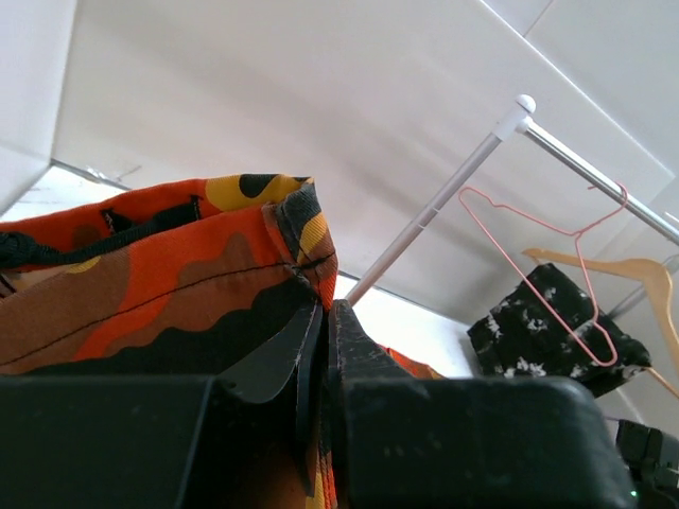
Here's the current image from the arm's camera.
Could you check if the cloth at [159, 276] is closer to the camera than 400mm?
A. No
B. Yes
B.
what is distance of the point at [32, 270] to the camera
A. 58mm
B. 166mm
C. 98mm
B.
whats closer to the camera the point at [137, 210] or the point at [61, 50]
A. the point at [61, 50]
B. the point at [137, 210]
B.
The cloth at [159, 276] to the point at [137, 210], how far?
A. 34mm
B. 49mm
A.
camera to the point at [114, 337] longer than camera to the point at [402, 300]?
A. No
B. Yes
A.
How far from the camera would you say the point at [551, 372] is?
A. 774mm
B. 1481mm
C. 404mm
A.
